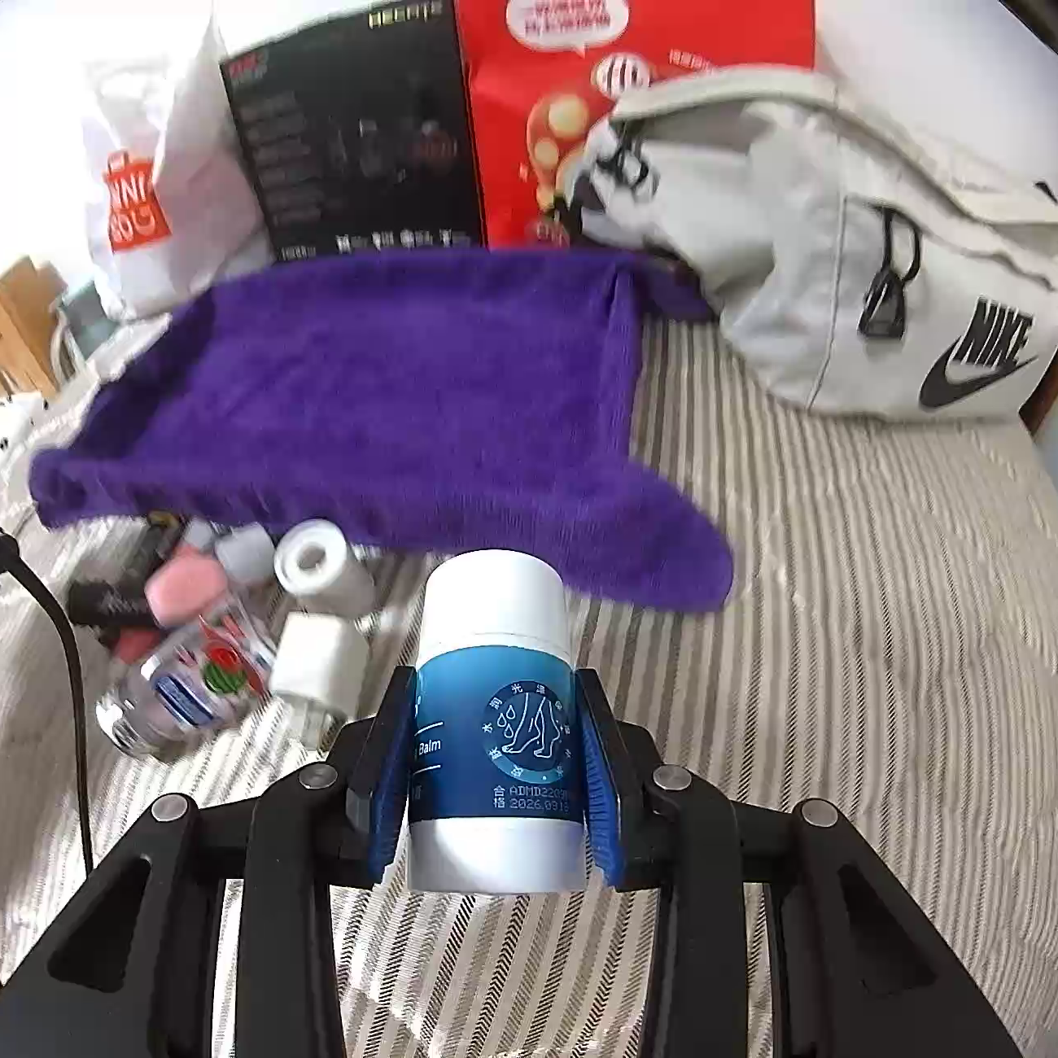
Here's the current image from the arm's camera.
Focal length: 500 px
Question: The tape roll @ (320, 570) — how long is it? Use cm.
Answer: 4.1 centimetres.

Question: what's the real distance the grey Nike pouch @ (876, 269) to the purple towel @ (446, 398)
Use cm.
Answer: 22.5 centimetres.

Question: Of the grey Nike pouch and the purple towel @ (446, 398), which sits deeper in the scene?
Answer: The purple towel.

